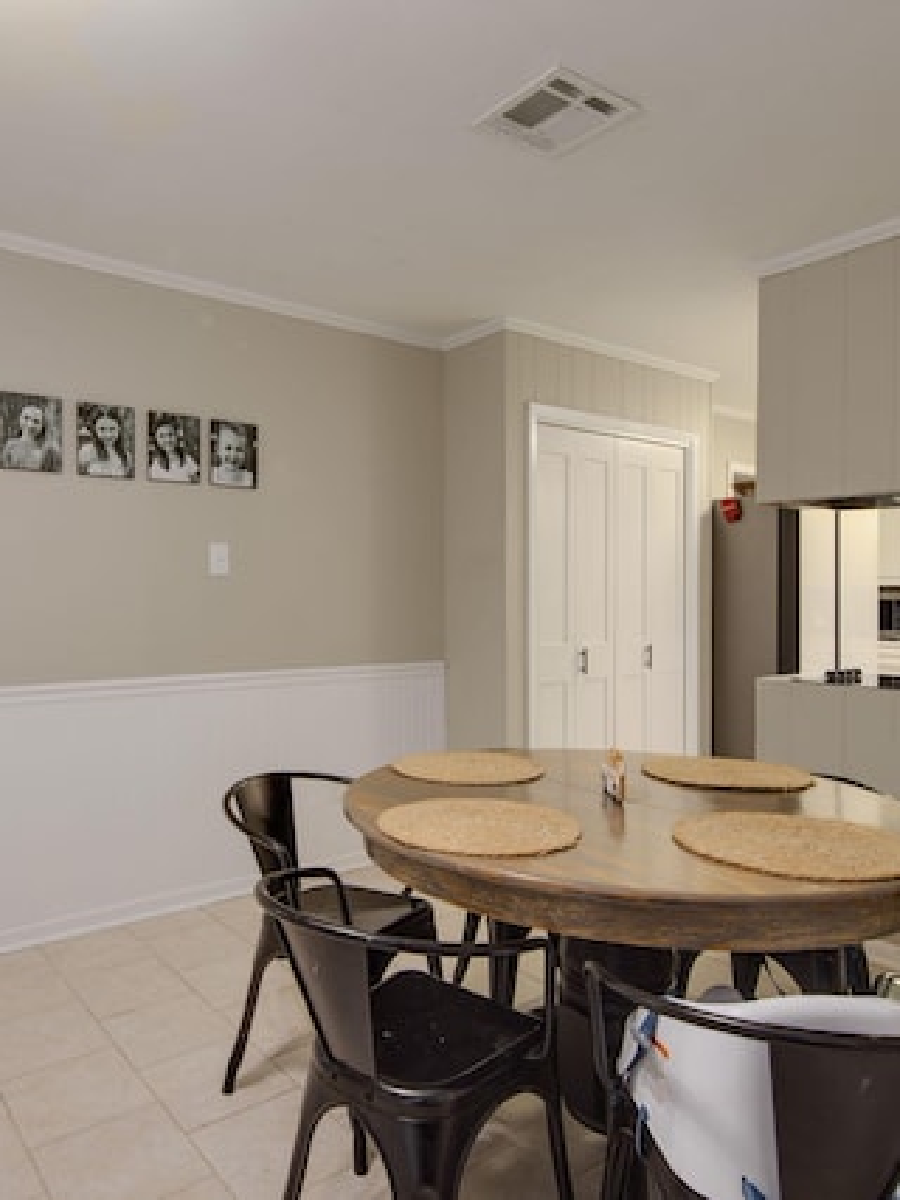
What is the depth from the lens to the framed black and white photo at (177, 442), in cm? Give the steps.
Opposite edges: (174, 412), (175, 483)
Physical size across the view ≈ 28.4 cm
Apparent size = sqrt((175 - 174)^2 + (483 - 412)^2) = 71 px
Focal length ≈ 860 px
Depth = focal length * physical size / apparent size = 860 * 28.4 / 71 = 344.0 cm
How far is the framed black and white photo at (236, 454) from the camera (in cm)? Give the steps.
Opposite edges: (232, 420), (232, 488)
Physical size across the view ≈ 28.8 cm
Apparent size = 488 - 420 = 68 px
Depth = focal length * physical size / apparent size = 860 * 28.8 / 68 = 364.2 cm
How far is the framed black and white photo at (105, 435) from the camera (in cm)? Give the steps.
Opposite edges: (105, 404), (105, 478)
Physical size across the view ≈ 28.4 cm
Apparent size = 478 - 404 = 74 px
Depth = focal length * physical size / apparent size = 860 * 28.4 / 74 = 330.1 cm
